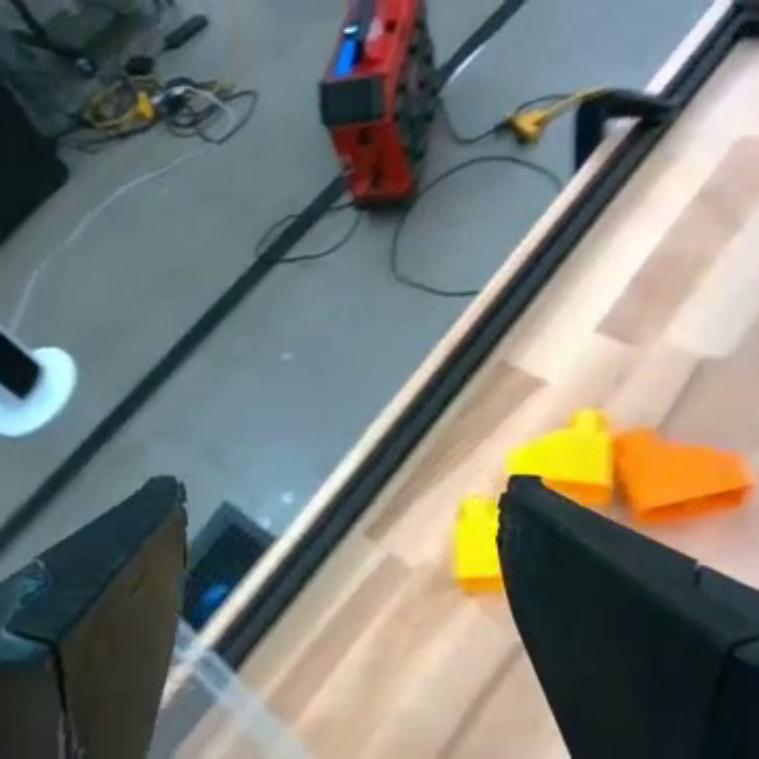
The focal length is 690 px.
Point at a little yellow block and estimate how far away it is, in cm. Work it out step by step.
Position in the image: (563, 456)
Endpoints: (507, 457), (612, 457)
Span in the image = 612 - 507 = 105 px
True span ≈ 6.4 cm
Depth = focal length × true span / span in the image = 690 × 6.4 / 105 = 42.1 cm
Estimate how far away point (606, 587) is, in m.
0.075
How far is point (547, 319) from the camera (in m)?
0.532
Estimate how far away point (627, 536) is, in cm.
8.2
